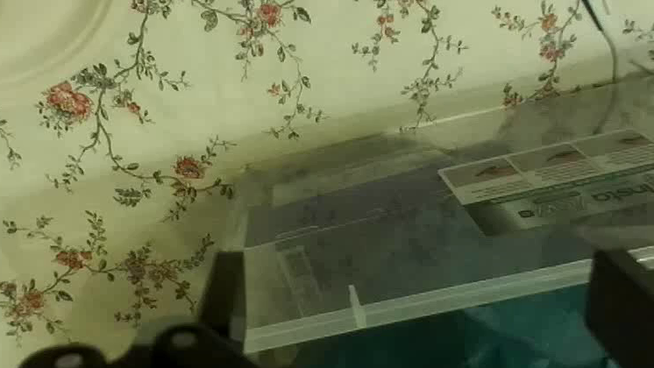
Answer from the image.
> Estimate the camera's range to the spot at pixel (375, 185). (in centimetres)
50.9 centimetres
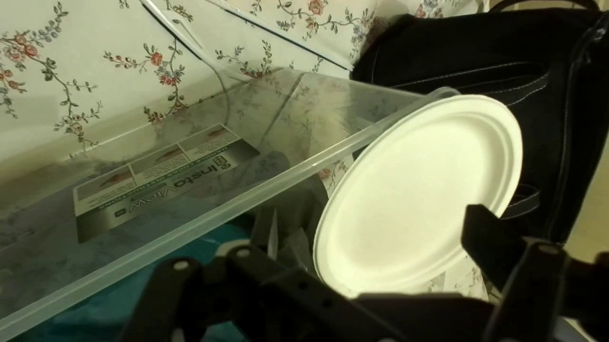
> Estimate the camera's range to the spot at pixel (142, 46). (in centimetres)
40.2 centimetres
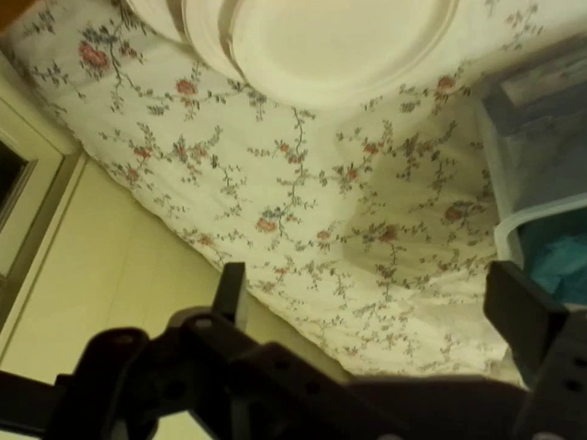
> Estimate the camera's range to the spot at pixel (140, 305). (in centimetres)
70.7 centimetres
